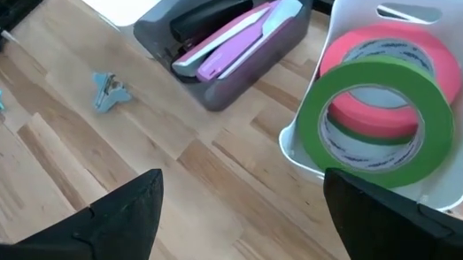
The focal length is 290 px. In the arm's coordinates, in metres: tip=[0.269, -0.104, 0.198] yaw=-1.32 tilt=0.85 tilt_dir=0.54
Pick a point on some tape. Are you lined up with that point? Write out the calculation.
Tape: pixel (396, 165)
Going straight down, the gripper lands at: (296, 233)
Error right in the picture ≈ 0.094 m
Error up in the picture ≈ 0.050 m
Picture right, in the arm's axes = (cos(yaw), sin(yaw)) = (cos(-1.32), sin(-1.32)) = (0.248, -0.969)
Picture up, in the arm's axes = (-sin(yaw), cos(yaw)) = (0.969, 0.248)
Move = error right * picture right + error up * picture up = 0.094 * (0.248, -0.969) + 0.050 * (0.969, 0.248) = (0.072, -0.079) m
Goal = tip + move = (0.269, -0.104) + (0.072, -0.079) = (0.341, -0.183) m
Length of the move = sqrt(0.072^2 + (-0.079)^2) = 0.107 m
Lined up (within 0.02 m)? 0.107 >= 0.02, so no
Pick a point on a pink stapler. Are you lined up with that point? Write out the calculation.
Pink stapler: pixel (238, 47)
Going straight down, the gripper lands at: (296, 233)
Error right in the picture ≈ -0.043 m
Error up in the picture ≈ 0.219 m
Picture right, in the arm's axes = (cos(yaw), sin(yaw)) = (cos(-1.32), sin(-1.32)) = (0.248, -0.969)
Picture up, in the arm's axes = (-sin(yaw), cos(yaw)) = (0.969, 0.248)
Move = error right * picture right + error up * picture up = -0.043 * (0.248, -0.969) + 0.219 * (0.969, 0.248) = (0.202, 0.096) m
Goal = tip + move = (0.269, -0.104) + (0.202, 0.096) = (0.471, -0.008) m
Length of the move = sqrt(0.202^2 + 0.096^2) = 0.224 m
Lined up (within 0.02 m)? 0.224 >= 0.02, so no
